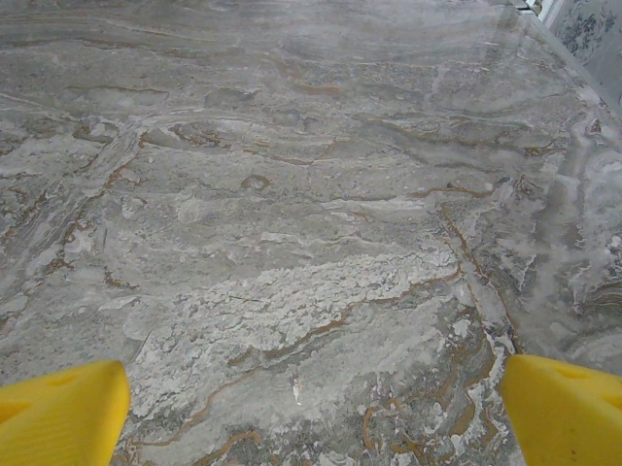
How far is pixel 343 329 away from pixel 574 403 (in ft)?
0.302

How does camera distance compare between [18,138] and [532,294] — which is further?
[18,138]

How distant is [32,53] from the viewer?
0.268 meters

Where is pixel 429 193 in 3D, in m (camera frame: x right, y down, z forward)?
(0.061, -0.021, 0.199)

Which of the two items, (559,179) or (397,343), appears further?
(559,179)

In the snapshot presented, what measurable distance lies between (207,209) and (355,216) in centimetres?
7.3

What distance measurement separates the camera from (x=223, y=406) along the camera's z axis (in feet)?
0.446

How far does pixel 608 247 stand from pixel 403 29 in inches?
8.68

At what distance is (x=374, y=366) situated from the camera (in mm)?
146

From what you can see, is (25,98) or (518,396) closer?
(518,396)

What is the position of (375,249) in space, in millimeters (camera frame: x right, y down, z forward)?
(30, 7, 178)

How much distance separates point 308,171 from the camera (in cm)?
20.6

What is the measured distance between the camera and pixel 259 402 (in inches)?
5.40

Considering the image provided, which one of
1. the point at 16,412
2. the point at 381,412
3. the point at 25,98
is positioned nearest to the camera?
the point at 16,412

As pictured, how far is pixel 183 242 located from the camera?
17.7 centimetres

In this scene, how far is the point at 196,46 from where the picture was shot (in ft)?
0.917

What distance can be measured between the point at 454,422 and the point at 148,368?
11.5 centimetres

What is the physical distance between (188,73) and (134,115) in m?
0.052

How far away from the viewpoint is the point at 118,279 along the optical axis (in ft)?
0.541

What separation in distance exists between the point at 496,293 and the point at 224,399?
121 mm

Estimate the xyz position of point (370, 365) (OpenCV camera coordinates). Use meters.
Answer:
(0.022, 0.051, 0.146)

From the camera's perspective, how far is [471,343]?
15.2 centimetres

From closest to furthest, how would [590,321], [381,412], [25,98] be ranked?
1. [381,412]
2. [590,321]
3. [25,98]
